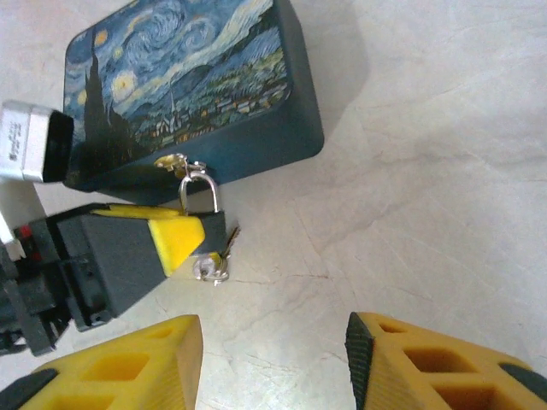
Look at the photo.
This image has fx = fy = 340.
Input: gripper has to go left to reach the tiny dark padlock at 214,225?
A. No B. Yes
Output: B
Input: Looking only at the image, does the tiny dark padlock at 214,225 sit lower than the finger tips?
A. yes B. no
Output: B
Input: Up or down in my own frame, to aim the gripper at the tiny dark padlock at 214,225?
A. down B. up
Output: A
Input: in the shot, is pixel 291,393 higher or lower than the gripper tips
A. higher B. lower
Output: B
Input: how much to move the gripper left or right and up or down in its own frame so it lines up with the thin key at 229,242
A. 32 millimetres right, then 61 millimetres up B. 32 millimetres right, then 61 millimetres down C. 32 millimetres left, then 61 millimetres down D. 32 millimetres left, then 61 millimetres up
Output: C
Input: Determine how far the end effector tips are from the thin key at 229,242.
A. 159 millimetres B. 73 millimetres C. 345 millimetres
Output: A
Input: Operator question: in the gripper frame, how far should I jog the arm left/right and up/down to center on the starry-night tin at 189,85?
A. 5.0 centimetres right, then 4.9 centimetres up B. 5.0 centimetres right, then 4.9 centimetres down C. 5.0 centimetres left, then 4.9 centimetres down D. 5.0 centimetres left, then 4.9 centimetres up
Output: D
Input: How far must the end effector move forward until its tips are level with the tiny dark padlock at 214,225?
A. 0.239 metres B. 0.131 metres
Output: B
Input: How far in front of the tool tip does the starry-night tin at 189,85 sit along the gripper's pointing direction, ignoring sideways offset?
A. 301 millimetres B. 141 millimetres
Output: B
